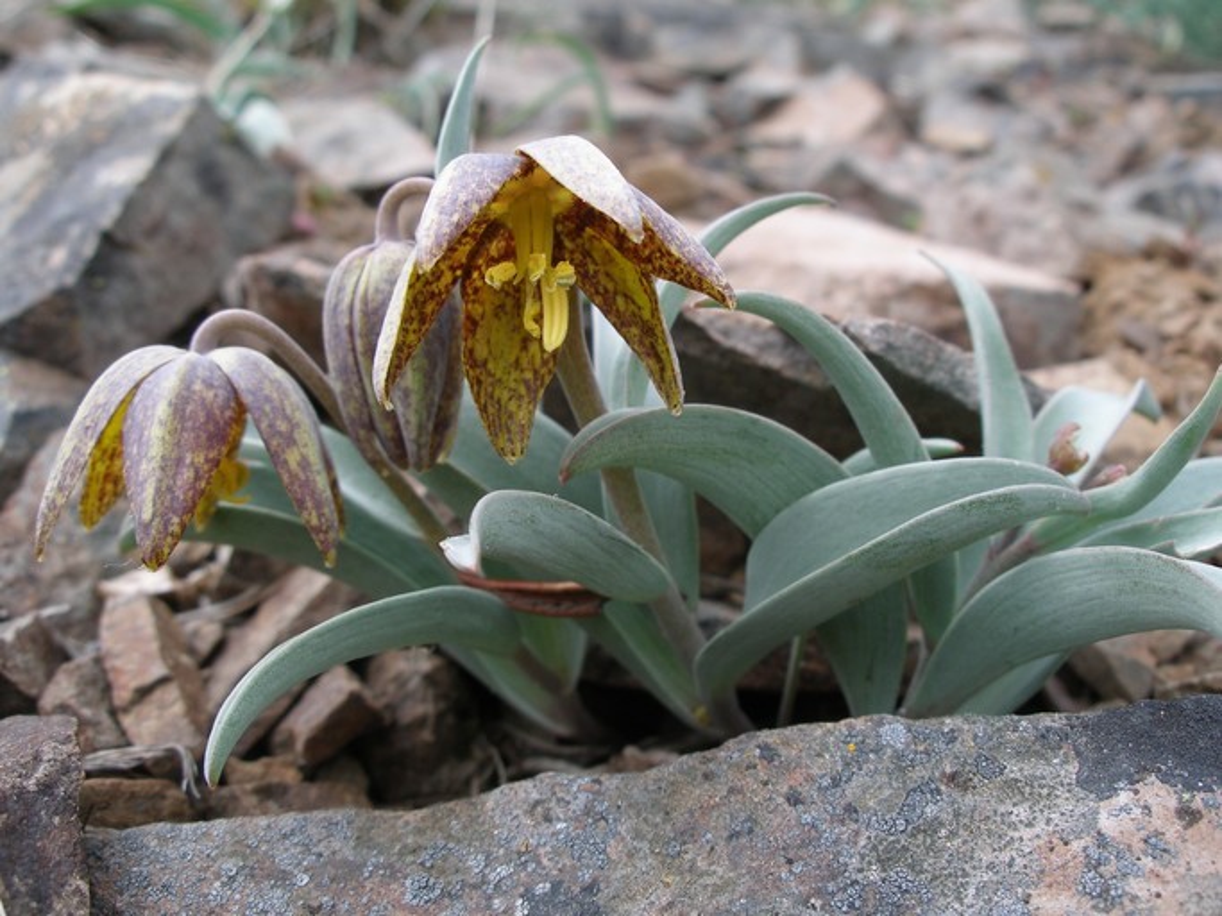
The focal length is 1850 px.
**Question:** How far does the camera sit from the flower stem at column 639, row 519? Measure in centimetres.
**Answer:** 29.0 cm

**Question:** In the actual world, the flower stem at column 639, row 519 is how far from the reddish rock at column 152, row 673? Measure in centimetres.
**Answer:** 10.4 cm

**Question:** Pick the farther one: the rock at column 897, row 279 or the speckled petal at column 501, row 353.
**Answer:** the rock

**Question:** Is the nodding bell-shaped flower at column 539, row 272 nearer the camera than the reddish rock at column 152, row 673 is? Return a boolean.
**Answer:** true

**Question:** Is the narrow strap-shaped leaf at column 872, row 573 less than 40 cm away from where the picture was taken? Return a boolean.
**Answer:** true

